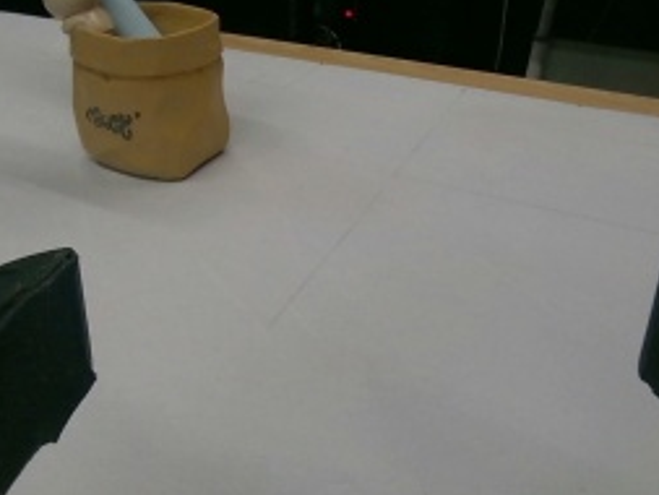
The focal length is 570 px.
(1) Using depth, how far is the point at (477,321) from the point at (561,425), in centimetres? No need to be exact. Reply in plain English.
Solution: As the crow flies, the point at (477,321) to the point at (561,425) is 5 cm.
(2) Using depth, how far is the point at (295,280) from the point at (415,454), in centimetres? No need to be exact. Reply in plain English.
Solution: As the crow flies, the point at (295,280) to the point at (415,454) is 9 cm.
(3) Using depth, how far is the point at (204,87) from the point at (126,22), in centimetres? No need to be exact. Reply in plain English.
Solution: As the crow flies, the point at (204,87) to the point at (126,22) is 5 cm.
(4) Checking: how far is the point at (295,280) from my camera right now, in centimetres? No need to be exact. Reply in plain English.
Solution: Measured from the camera, the point at (295,280) is 24 cm away.
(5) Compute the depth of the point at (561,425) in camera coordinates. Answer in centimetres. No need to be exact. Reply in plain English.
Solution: The camera is separated from the point at (561,425) by 18 cm.
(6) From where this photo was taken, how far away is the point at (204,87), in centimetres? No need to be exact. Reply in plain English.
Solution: Seen from the camera, the point at (204,87) lies at a depth of 29 cm.
